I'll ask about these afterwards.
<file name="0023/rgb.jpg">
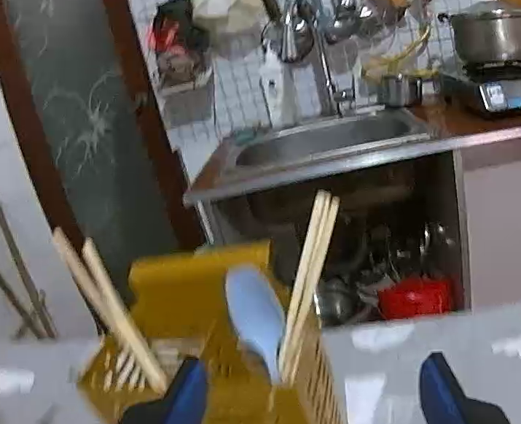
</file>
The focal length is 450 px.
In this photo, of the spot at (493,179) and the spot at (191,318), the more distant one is the spot at (493,179).
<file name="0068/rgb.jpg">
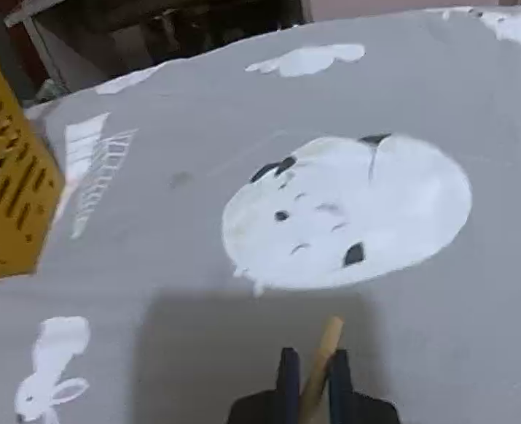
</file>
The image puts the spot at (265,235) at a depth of 20.2 cm.
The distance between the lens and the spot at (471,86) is 24.5 cm.
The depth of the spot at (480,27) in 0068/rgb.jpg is 28.8 cm.
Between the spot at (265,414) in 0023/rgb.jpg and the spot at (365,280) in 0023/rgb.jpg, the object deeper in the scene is the spot at (365,280) in 0023/rgb.jpg.
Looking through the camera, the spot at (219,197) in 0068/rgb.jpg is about 22.6 cm away.
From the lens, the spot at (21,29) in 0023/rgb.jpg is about 146.1 cm away.
